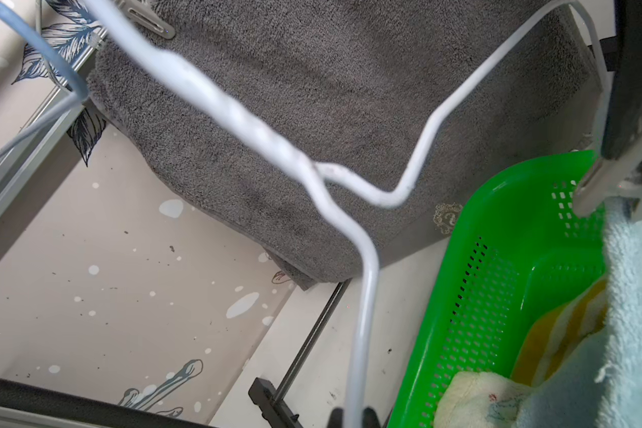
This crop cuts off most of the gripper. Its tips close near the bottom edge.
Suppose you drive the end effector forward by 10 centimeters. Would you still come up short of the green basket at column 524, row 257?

yes

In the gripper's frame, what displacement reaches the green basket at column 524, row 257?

right: 17.3 centimeters; down: 9.2 centimeters; forward: 23.0 centimeters

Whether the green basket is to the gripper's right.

yes

